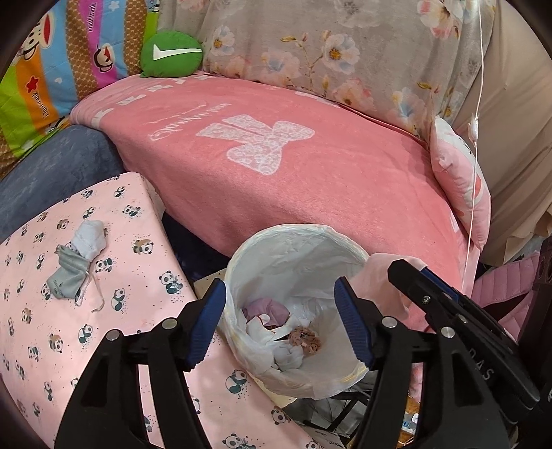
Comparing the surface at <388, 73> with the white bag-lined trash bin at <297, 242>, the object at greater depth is the surface at <388, 73>.
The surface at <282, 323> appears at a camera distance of 41.2cm.
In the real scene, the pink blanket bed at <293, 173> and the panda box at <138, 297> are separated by 33.4cm, point to point.
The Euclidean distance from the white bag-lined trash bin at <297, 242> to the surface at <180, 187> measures 28.2cm.
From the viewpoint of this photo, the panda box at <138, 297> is 22.3cm away.
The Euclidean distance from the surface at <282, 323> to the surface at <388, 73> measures 89.7cm.
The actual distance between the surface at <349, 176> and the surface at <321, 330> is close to 34.4cm.
